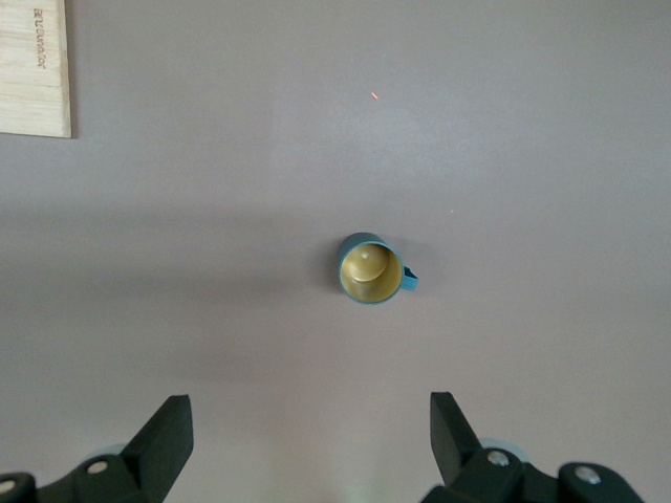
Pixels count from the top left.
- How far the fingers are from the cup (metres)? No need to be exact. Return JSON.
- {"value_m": 0.43}
